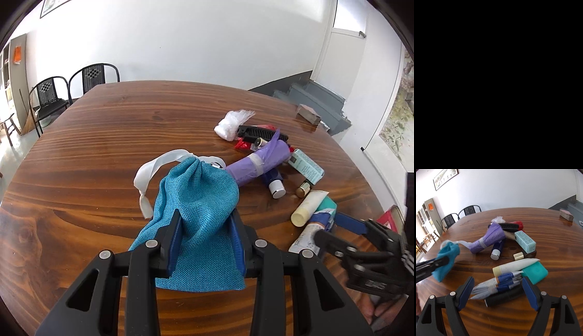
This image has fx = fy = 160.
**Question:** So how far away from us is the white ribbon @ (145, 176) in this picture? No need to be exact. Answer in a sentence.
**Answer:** The depth is 5 inches.

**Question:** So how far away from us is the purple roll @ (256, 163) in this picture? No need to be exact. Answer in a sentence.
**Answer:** The depth is 8 inches.

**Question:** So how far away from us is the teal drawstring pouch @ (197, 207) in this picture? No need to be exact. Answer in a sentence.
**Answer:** The depth is 4 inches.

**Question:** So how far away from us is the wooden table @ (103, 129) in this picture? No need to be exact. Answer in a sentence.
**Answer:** The depth is 10 inches.

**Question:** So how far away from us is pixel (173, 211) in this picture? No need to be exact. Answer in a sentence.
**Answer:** The depth is 5 inches.

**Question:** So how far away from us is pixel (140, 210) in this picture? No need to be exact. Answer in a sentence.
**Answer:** The depth is 7 inches.

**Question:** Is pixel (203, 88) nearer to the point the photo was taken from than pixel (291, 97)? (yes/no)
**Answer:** Yes

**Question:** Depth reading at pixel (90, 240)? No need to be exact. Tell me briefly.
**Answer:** Looks like 5 inches.

